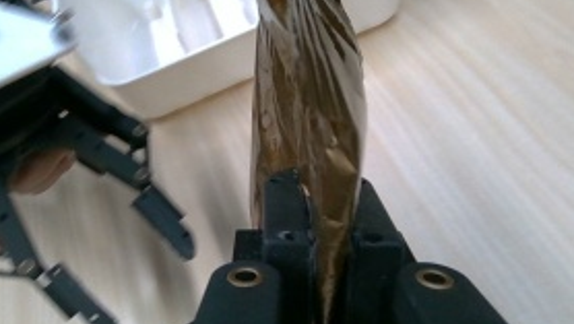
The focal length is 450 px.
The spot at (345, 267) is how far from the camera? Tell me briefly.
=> Maybe 3.2 inches.
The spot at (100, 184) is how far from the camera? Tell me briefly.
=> Maybe 12.5 inches.
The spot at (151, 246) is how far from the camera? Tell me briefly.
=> Maybe 11.0 inches.
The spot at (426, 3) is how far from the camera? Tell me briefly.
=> Maybe 13.6 inches.
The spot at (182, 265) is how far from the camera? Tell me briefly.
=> Maybe 10.6 inches.
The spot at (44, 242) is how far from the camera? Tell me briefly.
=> Maybe 11.8 inches.
